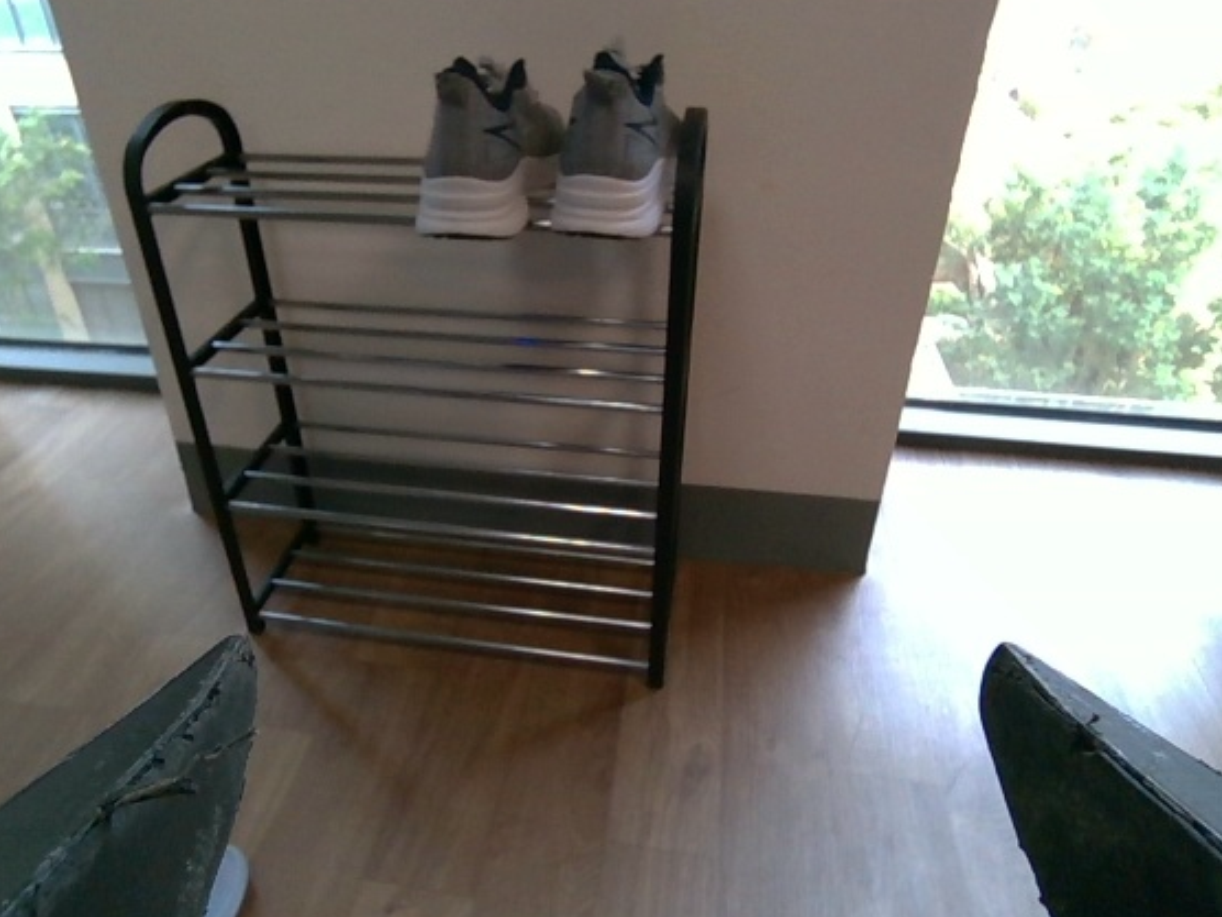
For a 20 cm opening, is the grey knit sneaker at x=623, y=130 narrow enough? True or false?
True
